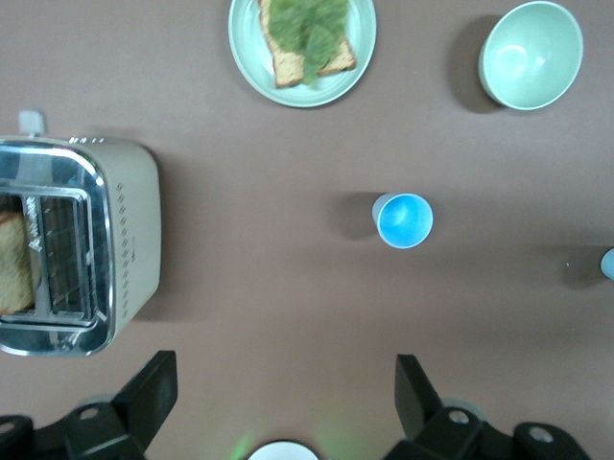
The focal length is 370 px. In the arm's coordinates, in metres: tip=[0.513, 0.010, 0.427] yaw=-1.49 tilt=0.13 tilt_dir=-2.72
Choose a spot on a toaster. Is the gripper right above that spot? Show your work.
Toaster: at (83, 192)
Going straight down, the gripper lands at: (291, 216)
Error right in the picture: about -0.216 m
Error up in the picture: about 0.063 m
Picture right, in the arm's axes = (cos(yaw), sin(yaw)) = (cos(-1.49), sin(-1.49)) = (0.081, -0.997)
Picture up, in the arm's axes = (-sin(yaw), cos(yaw)) = (0.997, 0.081)
Move = error right * picture right + error up * picture up = -0.216 * (0.081, -0.997) + 0.063 * (0.997, 0.081) = (0.045, 0.220) m
Goal = tip + move = (0.513, 0.010) + (0.045, 0.220) = (0.558, 0.230) m
Distance to move = sqrt(0.045^2 + 0.220^2) = 0.225 m
Lined up (within 0.02 m)? 0.225 >= 0.02, so no
